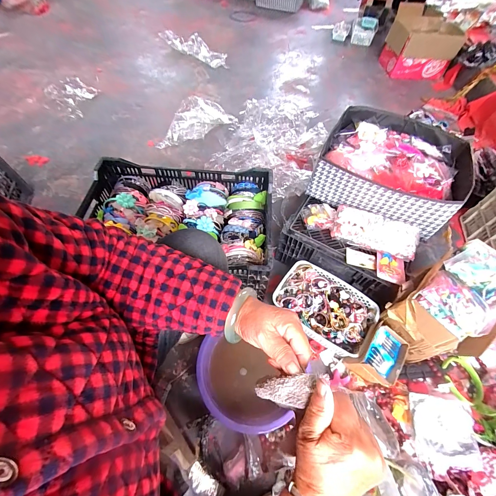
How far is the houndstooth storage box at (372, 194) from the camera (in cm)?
80.7
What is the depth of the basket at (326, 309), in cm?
79.7
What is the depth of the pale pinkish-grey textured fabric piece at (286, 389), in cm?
28.0
